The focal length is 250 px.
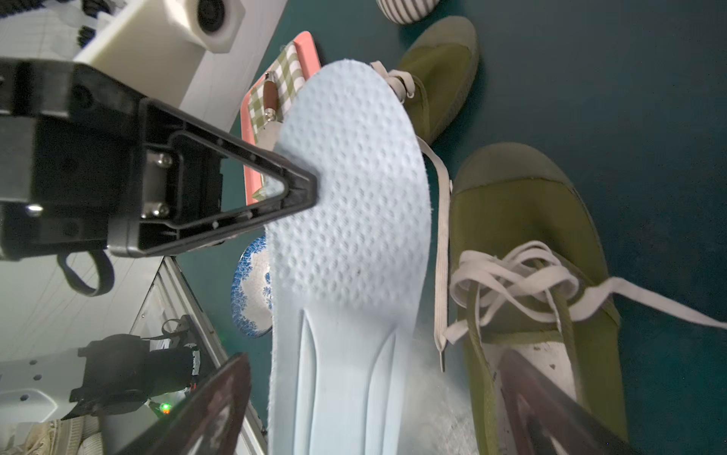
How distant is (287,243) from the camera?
5.05 inches

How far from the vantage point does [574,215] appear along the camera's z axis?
0.585ft

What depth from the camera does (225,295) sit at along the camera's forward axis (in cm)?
45.5

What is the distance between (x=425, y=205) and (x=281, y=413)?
12.4 cm

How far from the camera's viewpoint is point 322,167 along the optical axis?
123 mm

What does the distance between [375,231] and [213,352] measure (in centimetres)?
44.9

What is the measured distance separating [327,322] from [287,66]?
482 mm

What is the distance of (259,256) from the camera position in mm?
365

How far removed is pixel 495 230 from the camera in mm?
203

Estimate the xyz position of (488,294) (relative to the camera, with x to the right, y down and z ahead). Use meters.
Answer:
(0.075, 0.039, 0.156)

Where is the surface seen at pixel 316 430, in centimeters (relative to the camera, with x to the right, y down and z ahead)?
(-2.6, 10.1, 13.4)

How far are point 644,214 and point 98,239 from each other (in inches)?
12.89

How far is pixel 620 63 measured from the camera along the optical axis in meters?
0.221

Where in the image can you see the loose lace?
(443,236)

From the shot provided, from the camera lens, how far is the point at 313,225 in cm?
12.6

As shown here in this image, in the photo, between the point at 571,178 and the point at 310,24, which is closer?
the point at 571,178

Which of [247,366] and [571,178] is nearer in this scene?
[247,366]
